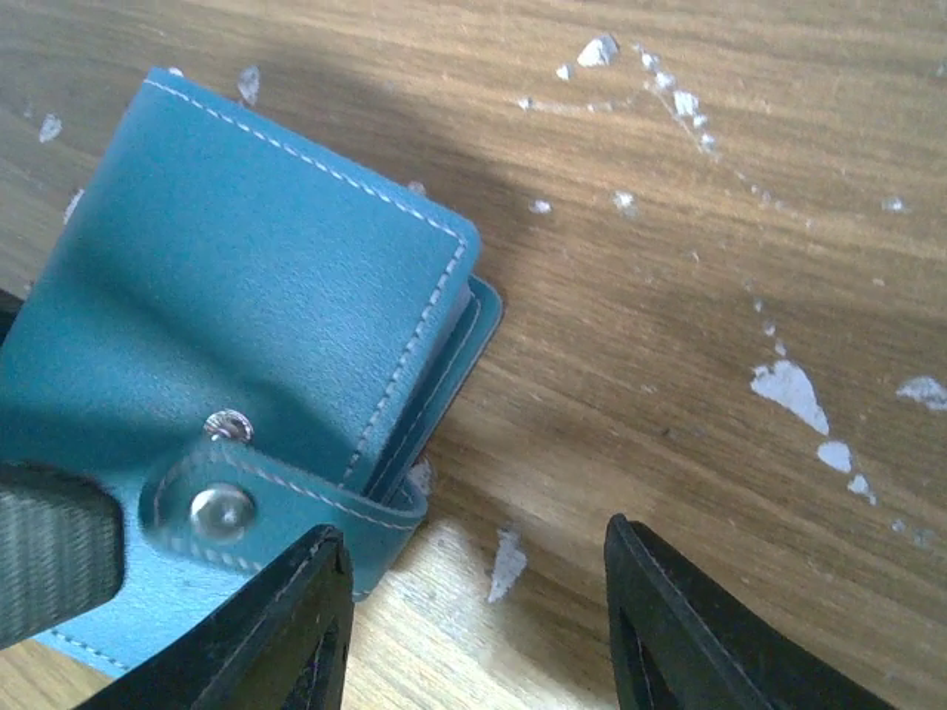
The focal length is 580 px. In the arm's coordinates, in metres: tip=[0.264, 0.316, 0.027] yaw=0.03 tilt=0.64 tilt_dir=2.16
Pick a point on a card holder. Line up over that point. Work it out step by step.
Card holder: at (238, 269)
Where the gripper would land: (508, 535)
Error right in the picture: about -0.032 m
Error up in the picture: about 0.046 m
Picture right, in the arm's axes = (cos(yaw), sin(yaw)) = (cos(0.03), sin(0.03)) = (1.000, 0.030)
Picture up, in the arm's axes = (-sin(yaw), cos(yaw)) = (-0.030, 1.000)
Move = error right * picture right + error up * picture up = -0.032 * (1.000, 0.030) + 0.046 * (-0.030, 1.000) = (-0.033, 0.045) m
Target = tip + move = (0.264, 0.316) + (-0.033, 0.045) = (0.231, 0.361) m
Length of the move = sqrt((-0.033)^2 + 0.045^2) = 0.056 m
Lined up before the move (within 0.02 m)? 0.056 >= 0.02, so no
